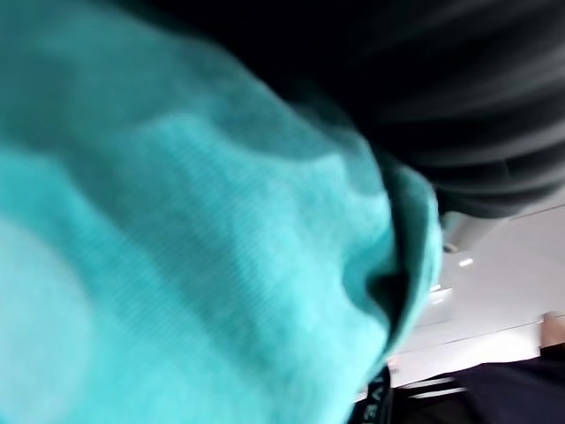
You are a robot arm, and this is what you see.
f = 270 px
Query: How much distance separates the camera from pixel x=538, y=132, in cm? A rough figure will do. Answer in a sentence.
Result: The camera is separated from pixel x=538, y=132 by 7 centimeters.
Query: Figure out whether pixel x=38, y=293 or pixel x=486, y=129 is nearer the camera. Answer in a sentence.
Result: Of pixel x=486, y=129 and pixel x=38, y=293, the camera is closer to pixel x=38, y=293.
Query: From this vantage point, how far off is pixel x=526, y=183, in cm? A rough figure will do. Answer in a sentence.
Result: Pixel x=526, y=183 appears at a camera distance of 8 centimeters.
Query: Which one is more distant from the lens: pixel x=259, y=286 or pixel x=511, y=170? Answer in a sentence.
Result: Out of pixel x=259, y=286 and pixel x=511, y=170, the one further from the camera is pixel x=511, y=170.
Query: Distance of pixel x=8, y=321 from the lens, in cm? A rough figure will do. Answer in a sentence.
Result: The distance between the lens and pixel x=8, y=321 is 4 centimeters.
Query: Give the 3D distance separating pixel x=538, y=132 and pixel x=259, y=286. Give it in cm. A rough figure will do. Answer in a sentence.
Result: Pixel x=538, y=132 and pixel x=259, y=286 are 8 centimeters apart.
